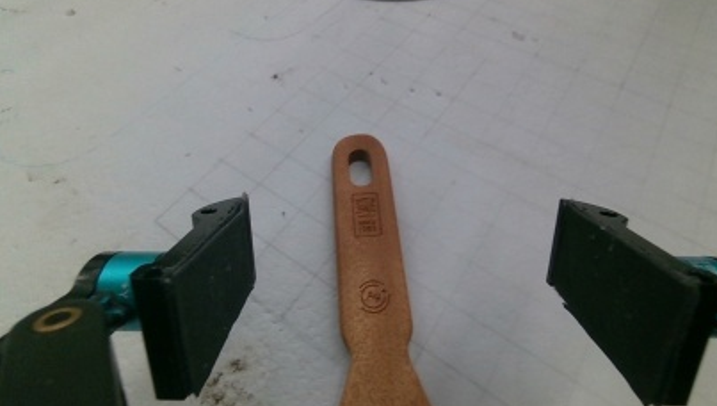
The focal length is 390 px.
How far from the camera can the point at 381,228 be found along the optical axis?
0.506ft

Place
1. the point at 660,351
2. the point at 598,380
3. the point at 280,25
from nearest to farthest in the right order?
the point at 660,351, the point at 598,380, the point at 280,25

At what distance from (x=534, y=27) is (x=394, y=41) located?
0.294ft

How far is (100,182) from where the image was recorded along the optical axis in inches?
7.03

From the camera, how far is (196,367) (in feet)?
0.229

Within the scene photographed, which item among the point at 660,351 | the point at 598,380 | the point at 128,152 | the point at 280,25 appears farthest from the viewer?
the point at 280,25

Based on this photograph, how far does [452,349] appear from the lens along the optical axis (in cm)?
13.6

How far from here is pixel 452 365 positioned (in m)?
0.134

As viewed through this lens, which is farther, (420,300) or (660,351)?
(420,300)

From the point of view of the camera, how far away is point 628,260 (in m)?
0.073

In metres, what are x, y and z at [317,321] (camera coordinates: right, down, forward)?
(-0.015, 0.044, 0.142)

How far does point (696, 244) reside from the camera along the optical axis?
0.157 metres

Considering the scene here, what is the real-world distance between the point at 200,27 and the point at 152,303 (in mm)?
230

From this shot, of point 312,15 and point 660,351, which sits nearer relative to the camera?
point 660,351

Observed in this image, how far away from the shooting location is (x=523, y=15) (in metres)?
0.245

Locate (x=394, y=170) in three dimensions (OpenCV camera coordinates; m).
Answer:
(0.017, -0.015, 0.179)

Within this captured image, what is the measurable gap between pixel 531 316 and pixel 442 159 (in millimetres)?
78

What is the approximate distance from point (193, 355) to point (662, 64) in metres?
0.274

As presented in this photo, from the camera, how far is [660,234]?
0.523 ft

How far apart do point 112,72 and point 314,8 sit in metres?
0.127

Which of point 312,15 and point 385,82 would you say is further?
point 312,15

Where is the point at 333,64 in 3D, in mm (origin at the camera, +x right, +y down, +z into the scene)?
(-14, -79, 220)

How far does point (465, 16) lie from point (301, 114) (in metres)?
0.130
